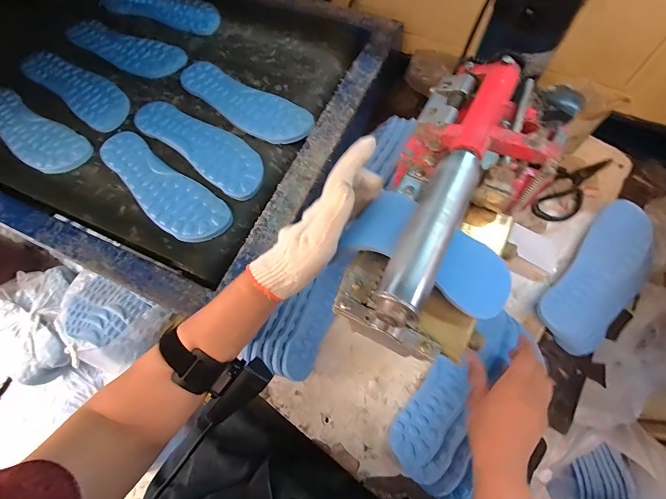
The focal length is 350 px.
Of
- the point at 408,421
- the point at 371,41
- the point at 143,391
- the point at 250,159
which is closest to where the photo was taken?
the point at 143,391

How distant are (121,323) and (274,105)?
57.1 centimetres

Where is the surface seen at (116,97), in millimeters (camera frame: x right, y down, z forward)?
(-356, -251, 572)

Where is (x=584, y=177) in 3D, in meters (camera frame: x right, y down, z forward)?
(0.409, -0.118, 0.566)

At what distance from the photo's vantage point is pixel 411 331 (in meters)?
0.300

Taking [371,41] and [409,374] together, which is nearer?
[409,374]

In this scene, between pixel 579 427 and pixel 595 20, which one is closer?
pixel 595 20

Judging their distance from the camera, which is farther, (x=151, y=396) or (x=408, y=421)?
(x=408, y=421)

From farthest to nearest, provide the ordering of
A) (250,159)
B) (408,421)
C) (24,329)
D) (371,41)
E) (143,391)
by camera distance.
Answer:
(24,329) > (371,41) > (250,159) > (408,421) > (143,391)

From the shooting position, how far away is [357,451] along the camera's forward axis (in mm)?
452

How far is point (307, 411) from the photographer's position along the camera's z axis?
47.1 centimetres

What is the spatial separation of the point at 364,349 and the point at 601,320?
330 millimetres

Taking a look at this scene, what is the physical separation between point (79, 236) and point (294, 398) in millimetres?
360

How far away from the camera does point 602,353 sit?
1.936 feet

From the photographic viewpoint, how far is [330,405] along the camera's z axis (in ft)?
1.555

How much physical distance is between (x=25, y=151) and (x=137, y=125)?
16.4 centimetres

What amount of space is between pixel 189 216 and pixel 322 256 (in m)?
0.246

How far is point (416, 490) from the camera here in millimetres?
433

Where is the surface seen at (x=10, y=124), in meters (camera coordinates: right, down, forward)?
(-0.501, -0.195, 0.541)

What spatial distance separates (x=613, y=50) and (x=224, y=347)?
0.688 metres

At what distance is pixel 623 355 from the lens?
0.578 meters

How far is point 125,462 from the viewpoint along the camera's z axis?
11.56 inches

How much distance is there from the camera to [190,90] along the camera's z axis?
1.839ft
